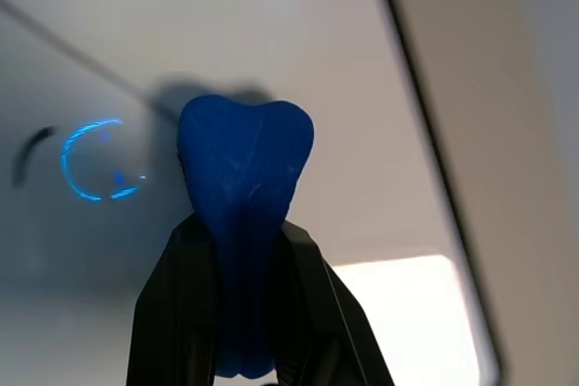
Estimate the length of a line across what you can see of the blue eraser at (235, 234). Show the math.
Actual size ≈ 7.3 cm
Edge pixels: (221, 376), (249, 104)
Apparent size = √((249 − 221)² + (376 − 104)²) = 273 px
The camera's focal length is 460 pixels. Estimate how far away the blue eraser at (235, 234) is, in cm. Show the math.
Depth = focal length × actual size ÷ apparent size = 460 × 7.3 ÷ 273 = 12.3 cm
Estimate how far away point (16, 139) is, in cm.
14.0
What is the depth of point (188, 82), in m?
0.15
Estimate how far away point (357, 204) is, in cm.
17.5
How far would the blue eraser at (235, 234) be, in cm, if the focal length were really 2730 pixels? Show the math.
Depth = focal length × actual size ÷ apparent size = 2730 × 7.3 ÷ 273 = 73.0 cm
